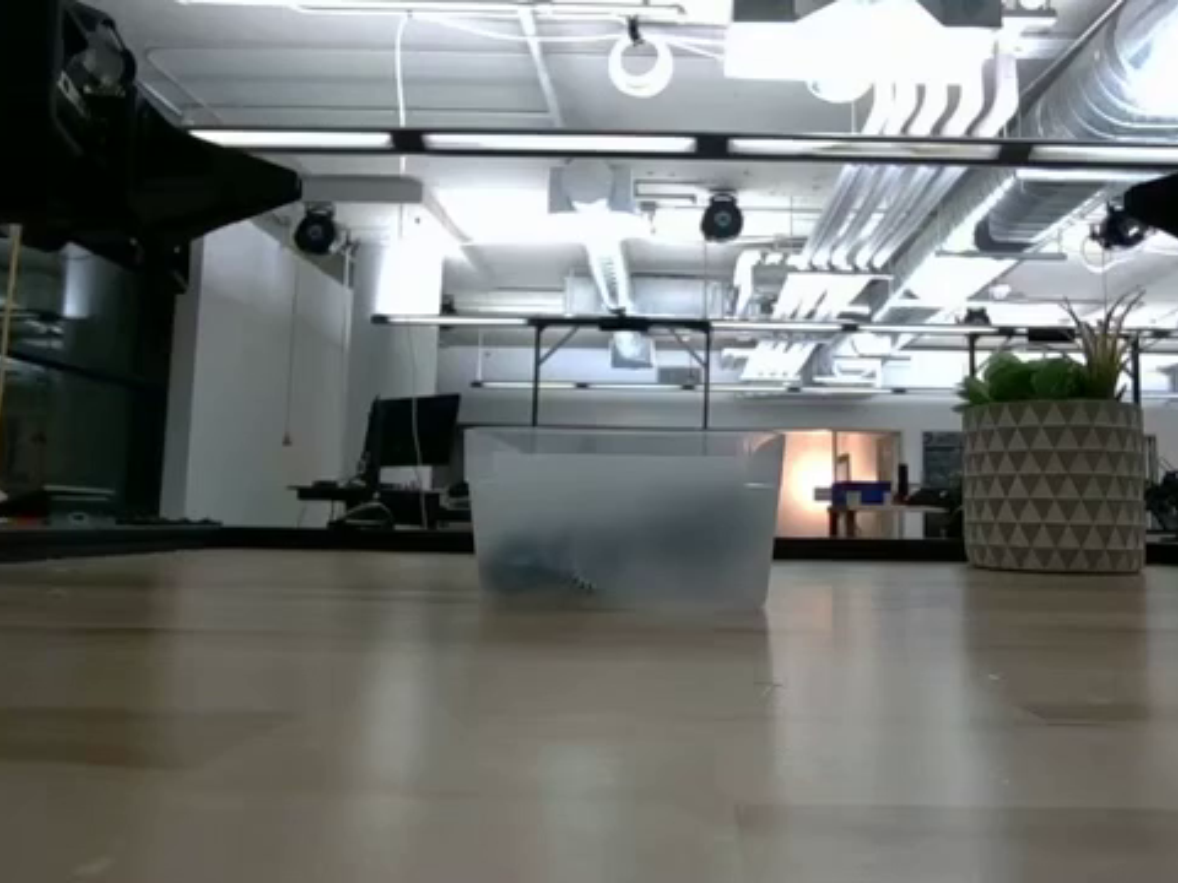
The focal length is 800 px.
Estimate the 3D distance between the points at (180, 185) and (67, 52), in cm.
6.5
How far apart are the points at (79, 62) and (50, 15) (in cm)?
8.6
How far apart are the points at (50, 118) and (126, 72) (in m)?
0.147
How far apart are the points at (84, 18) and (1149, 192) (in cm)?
52.2
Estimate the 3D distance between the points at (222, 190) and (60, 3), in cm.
9.6
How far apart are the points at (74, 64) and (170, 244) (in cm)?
8.9
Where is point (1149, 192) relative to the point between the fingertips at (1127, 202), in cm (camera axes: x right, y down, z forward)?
0.7, -0.3, -0.7
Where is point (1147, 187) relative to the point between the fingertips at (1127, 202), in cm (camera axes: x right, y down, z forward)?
0.6, -0.5, -0.6
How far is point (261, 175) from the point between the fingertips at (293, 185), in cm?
1.6
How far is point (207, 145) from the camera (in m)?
0.400
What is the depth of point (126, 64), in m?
0.428
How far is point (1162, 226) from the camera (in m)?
0.397
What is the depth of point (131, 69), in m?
0.431
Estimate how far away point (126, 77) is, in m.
0.430
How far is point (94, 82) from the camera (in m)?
0.407
